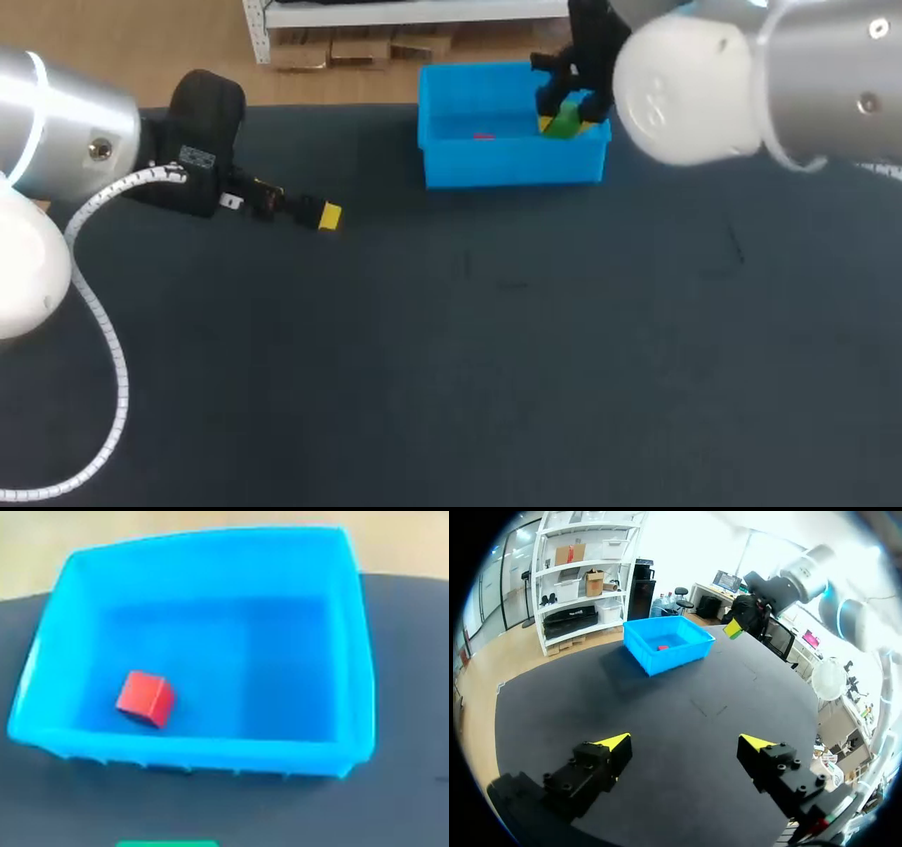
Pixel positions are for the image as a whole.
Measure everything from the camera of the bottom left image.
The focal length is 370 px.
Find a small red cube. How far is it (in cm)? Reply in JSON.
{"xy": [145, 698], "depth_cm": 25.8}
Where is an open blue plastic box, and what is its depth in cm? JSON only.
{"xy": [183, 748], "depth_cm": 19.5}
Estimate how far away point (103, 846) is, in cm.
26.3
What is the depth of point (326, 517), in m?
1.210
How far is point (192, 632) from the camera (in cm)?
30.2
